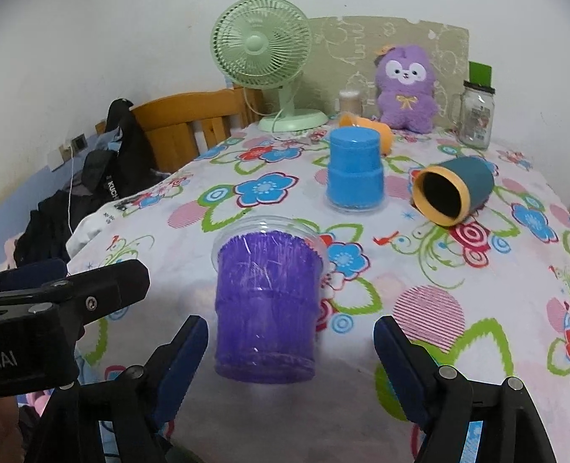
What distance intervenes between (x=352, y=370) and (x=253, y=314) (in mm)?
75

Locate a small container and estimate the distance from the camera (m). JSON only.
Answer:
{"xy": [349, 101], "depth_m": 0.566}

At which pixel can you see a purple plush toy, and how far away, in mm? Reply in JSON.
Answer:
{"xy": [406, 90], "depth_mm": 449}

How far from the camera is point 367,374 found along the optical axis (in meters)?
0.134

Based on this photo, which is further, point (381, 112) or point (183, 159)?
point (183, 159)

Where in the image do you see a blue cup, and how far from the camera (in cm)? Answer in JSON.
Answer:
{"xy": [354, 170], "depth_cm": 24.2}

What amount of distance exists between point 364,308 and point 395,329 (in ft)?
0.266

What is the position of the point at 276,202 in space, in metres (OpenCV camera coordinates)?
(-0.011, -0.035, 0.307)

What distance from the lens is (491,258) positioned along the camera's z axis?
0.187 metres

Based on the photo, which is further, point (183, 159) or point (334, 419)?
point (183, 159)

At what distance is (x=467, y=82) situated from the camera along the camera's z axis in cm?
35.3

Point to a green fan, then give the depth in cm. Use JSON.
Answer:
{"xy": [262, 61], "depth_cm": 43.6}

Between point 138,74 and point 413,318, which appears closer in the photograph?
point 413,318

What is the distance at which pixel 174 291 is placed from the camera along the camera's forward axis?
0.211m

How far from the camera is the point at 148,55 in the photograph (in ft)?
2.329

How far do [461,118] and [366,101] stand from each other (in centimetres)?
26.0

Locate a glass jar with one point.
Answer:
(477, 115)

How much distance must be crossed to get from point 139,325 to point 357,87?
67.8 centimetres

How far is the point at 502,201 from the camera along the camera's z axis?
0.837 ft

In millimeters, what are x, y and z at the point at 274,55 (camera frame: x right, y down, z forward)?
(-22, -350, 427)

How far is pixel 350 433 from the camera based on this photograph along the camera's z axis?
106 millimetres

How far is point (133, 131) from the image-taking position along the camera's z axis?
0.816 metres

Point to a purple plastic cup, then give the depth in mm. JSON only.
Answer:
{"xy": [266, 304], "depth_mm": 120}
